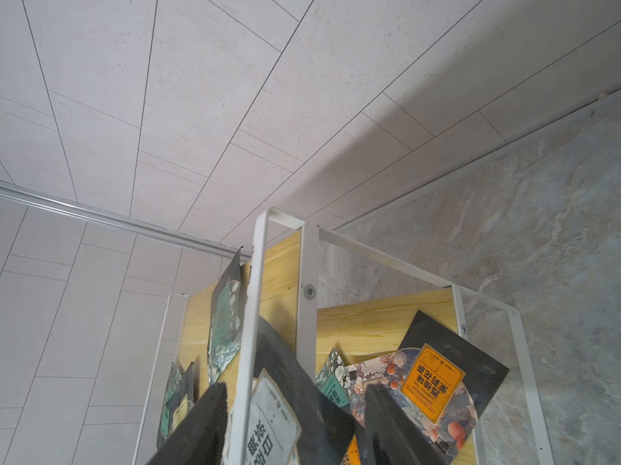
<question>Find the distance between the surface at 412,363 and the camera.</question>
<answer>248 millimetres</answer>
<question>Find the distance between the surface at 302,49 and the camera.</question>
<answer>307 millimetres</answer>
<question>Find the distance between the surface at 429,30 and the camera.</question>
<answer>290 millimetres</answer>
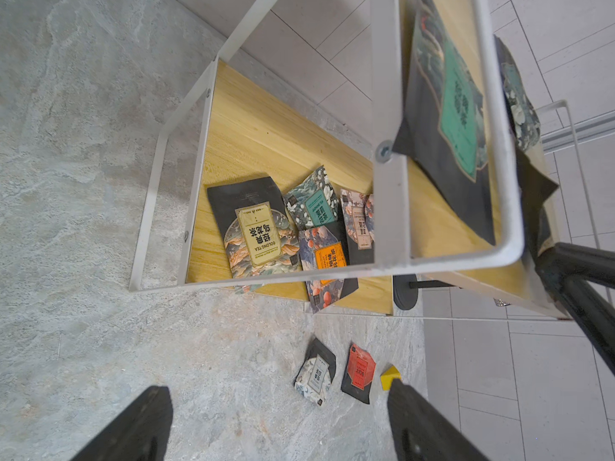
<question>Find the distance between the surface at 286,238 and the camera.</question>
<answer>269 millimetres</answer>
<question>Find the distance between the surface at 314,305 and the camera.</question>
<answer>281 millimetres</answer>
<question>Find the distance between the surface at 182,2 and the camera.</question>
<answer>428 millimetres</answer>
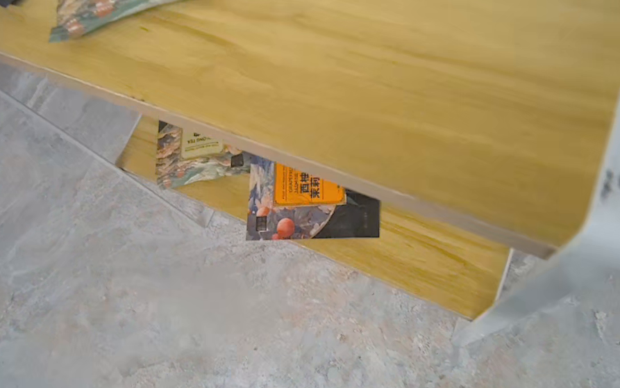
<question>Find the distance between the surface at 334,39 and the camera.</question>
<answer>147 millimetres</answer>
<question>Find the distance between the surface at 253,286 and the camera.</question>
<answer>486 millimetres</answer>
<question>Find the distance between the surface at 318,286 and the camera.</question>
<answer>469 millimetres</answer>
